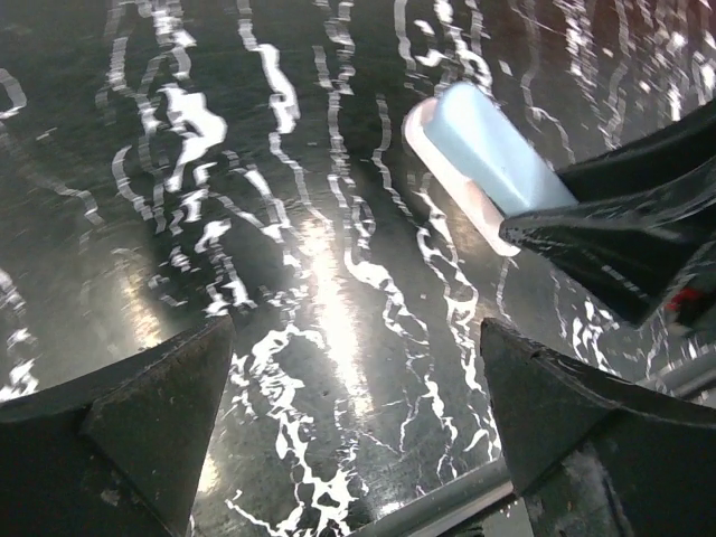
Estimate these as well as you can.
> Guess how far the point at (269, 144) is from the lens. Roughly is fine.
It's roughly 26 centimetres from the lens.
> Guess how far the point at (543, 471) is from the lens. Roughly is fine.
It's roughly 10 centimetres from the lens.
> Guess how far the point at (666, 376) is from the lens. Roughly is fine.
It's roughly 41 centimetres from the lens.
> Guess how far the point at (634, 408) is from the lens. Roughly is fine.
It's roughly 7 centimetres from the lens.
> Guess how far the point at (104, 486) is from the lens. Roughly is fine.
It's roughly 8 centimetres from the lens.
